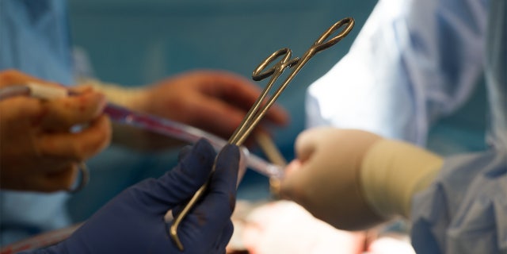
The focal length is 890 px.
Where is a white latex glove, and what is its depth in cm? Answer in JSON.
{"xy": [355, 176], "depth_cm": 82.0}
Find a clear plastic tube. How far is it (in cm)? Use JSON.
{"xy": [186, 135], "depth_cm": 100.5}
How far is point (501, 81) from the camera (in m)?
0.829
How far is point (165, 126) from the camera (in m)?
0.998
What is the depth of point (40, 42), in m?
1.102
